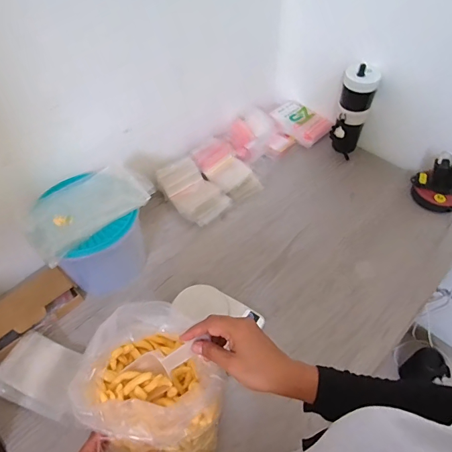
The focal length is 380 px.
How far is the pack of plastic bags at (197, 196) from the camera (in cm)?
96.7
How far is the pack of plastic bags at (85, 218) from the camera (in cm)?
73.8
